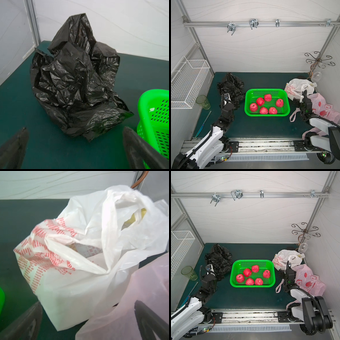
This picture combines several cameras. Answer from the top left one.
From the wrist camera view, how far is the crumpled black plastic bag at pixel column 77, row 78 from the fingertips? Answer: About 16.0cm
